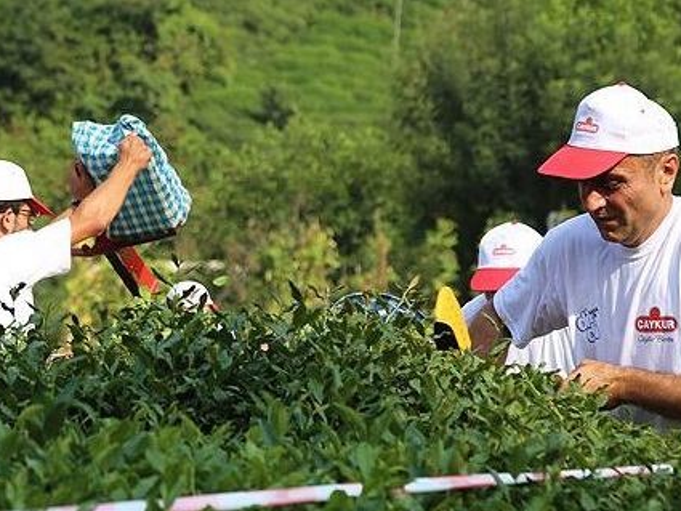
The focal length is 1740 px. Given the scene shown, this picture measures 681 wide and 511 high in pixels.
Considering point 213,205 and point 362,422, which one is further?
point 213,205

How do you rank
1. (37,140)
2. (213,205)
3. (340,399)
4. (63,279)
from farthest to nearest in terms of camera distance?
(37,140)
(213,205)
(63,279)
(340,399)

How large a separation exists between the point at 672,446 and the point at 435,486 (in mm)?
904

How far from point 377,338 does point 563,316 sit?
4.45ft

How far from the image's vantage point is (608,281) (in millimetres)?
5155

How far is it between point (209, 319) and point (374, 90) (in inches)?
2447

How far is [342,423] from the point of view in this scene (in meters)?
3.70

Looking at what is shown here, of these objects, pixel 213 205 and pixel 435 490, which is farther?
pixel 213 205

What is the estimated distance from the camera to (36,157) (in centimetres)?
5059

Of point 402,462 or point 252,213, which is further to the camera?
point 252,213

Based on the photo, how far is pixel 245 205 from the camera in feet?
115

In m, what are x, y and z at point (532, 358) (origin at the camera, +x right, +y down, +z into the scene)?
(0.72, 0.38, 6.52)

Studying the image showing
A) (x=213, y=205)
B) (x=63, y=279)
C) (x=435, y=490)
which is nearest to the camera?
(x=435, y=490)

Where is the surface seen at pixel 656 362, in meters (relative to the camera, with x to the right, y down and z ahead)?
(0.90, 0.31, 4.99)

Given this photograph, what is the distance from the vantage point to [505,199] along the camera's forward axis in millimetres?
34883

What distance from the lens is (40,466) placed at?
2.96 meters

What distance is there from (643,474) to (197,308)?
1.33 meters

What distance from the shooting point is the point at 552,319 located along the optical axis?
5.53 meters

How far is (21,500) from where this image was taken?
2806 mm

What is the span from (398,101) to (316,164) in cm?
242

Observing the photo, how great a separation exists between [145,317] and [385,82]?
62.0m

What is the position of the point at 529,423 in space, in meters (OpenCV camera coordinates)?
(0.42, 0.37, 3.86)

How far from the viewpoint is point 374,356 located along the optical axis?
4123 mm
